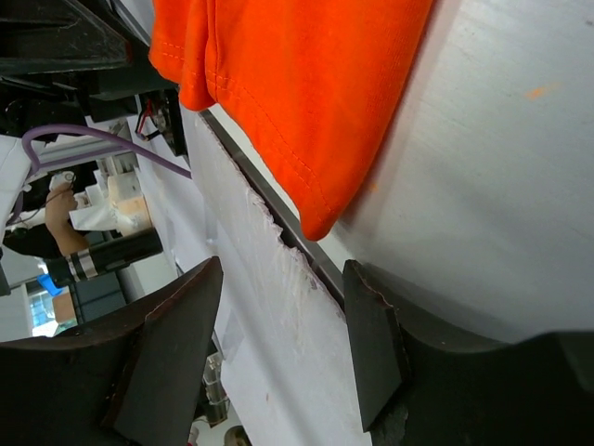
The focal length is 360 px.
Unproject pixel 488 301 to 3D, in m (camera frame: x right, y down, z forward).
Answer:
(0.052, 0.020, 0.099)

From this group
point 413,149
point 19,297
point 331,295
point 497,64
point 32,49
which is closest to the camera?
point 497,64

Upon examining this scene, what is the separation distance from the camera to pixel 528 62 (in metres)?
0.071

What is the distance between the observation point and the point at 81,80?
0.303m

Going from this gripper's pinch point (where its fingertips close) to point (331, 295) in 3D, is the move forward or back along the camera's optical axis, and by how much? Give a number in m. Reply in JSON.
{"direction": "forward", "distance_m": 0.028}

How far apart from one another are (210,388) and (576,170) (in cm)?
87.8

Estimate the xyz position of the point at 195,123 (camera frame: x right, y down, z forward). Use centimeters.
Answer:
(-7.6, -7.8, 27.0)

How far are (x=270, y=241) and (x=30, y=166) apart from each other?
1.024ft

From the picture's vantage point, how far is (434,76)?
9.0 cm

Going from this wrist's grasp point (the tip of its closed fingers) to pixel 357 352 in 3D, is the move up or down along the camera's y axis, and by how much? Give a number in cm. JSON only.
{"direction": "down", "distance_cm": 2.4}

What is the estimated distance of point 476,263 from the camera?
0.098 m

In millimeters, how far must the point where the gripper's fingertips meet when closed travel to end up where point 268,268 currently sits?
94

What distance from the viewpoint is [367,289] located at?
11.1 cm

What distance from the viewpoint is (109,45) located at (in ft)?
0.686

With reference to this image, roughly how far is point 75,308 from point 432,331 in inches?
108.87

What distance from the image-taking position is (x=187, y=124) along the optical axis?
291mm

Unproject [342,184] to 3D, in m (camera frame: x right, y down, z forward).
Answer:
(0.015, -0.015, 0.121)

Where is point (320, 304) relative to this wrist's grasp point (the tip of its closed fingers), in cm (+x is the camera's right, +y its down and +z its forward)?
(1.8, 2.1, 3.2)

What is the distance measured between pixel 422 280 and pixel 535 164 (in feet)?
0.175

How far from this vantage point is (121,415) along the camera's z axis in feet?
0.217

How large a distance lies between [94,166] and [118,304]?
4.653ft

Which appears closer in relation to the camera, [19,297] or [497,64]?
[497,64]

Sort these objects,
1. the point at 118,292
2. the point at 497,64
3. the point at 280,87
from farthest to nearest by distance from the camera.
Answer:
the point at 118,292
the point at 280,87
the point at 497,64

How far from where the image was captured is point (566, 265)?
7.8 cm

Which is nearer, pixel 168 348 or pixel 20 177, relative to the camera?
pixel 168 348

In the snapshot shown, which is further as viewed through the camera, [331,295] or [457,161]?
[331,295]

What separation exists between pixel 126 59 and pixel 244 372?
0.440 metres
